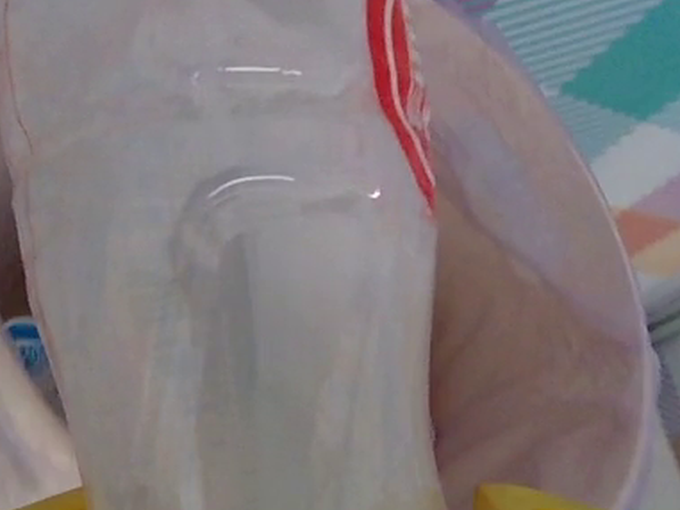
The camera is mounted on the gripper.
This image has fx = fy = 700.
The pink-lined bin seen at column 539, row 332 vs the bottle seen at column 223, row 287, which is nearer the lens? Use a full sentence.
Comparing the pink-lined bin seen at column 539, row 332 and the bottle seen at column 223, row 287, the smaller distance from the camera belongs to the bottle.
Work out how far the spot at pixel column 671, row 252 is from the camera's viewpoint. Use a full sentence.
The z-distance from the camera to the spot at pixel column 671, row 252 is 694 millimeters.
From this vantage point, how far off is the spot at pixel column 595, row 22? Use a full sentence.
The camera sees the spot at pixel column 595, row 22 at a depth of 393 millimeters.
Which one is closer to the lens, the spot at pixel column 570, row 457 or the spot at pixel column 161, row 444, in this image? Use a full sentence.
Of the spot at pixel column 570, row 457 and the spot at pixel column 161, row 444, nearest the camera position is the spot at pixel column 161, row 444.
